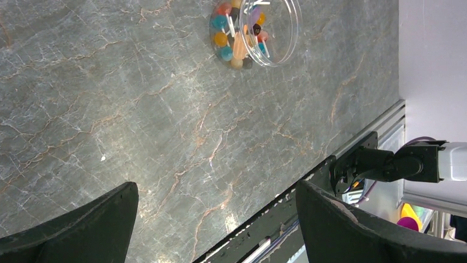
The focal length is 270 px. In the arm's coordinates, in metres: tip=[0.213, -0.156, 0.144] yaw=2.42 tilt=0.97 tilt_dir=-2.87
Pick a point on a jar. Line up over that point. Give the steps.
Jar: at (262, 44)
Going straight down, the gripper lands at: (125, 159)
Offset right in the image ≈ 0.169 m
Offset up in the image ≈ 0.127 m
Image right, in the arm's axes = (cos(yaw), sin(yaw)) = (cos(2.42), sin(2.42)) = (-0.751, 0.661)
Image up, in the arm's axes = (-sin(yaw), cos(yaw)) = (-0.661, -0.751)
Move = offset right × image right + offset up × image up = 0.169 × (-0.751, 0.661) + 0.127 × (-0.661, -0.751) = (-0.211, 0.016) m
New position = tip + move = (0.213, -0.156) + (-0.211, 0.016) = (0.002, -0.140) m
Distance to move = √((-0.211)² + 0.016²) = 0.212 m
Lined up before the move (within 0.02 m)? 0.212 ≥ 0.02, so no
